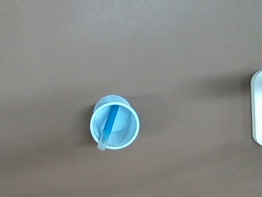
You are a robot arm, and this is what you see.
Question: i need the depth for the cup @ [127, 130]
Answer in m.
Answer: 0.597

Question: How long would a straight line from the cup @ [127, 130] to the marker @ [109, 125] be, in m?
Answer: 0.043

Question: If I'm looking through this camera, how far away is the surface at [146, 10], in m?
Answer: 0.607

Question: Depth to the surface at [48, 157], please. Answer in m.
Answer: 0.633

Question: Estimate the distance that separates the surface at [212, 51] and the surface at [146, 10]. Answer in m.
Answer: 0.160

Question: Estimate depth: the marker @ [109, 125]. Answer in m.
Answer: 0.572

